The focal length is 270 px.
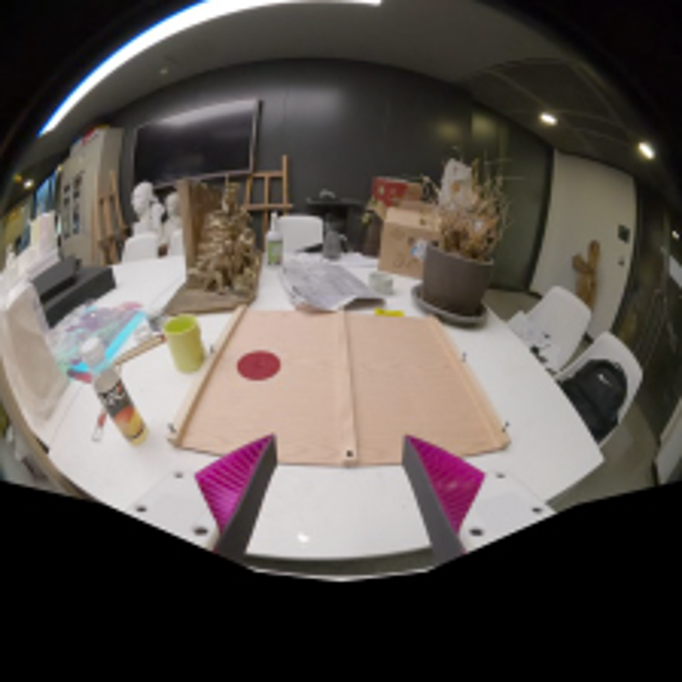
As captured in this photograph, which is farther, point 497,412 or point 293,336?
point 293,336

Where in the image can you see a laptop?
[28,360]

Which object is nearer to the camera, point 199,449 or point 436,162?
point 199,449

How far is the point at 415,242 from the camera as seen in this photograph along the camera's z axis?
99.2cm

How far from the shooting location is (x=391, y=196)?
2067 millimetres

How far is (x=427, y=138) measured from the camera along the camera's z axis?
2.100 m

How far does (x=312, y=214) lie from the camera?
2369 mm

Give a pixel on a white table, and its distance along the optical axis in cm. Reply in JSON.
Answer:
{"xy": [519, 412], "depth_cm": 45.3}

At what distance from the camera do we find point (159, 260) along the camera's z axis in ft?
3.757

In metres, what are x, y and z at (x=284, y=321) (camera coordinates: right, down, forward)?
(-0.150, -0.047, 0.678)

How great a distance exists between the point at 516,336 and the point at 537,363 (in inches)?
5.83

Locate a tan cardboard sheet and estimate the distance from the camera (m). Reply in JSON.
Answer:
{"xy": [342, 382], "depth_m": 0.483}

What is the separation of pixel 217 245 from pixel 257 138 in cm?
210.0

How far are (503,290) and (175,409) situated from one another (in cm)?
435.2

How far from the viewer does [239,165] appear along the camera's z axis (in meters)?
2.004

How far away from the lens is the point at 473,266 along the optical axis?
2.156ft

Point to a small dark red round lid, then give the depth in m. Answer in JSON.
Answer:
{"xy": [260, 366], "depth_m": 0.514}

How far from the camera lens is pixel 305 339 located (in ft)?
2.025

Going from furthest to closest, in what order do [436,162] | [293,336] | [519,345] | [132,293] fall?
[436,162] > [132,293] > [519,345] > [293,336]

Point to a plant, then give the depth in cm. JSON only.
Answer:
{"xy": [458, 269], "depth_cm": 67.6}

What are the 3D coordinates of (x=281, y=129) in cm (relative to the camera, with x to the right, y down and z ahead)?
(-59.8, -205.9, 193.1)

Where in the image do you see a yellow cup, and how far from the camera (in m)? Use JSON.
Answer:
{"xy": [187, 342], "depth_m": 0.448}

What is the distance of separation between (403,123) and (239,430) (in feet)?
9.827
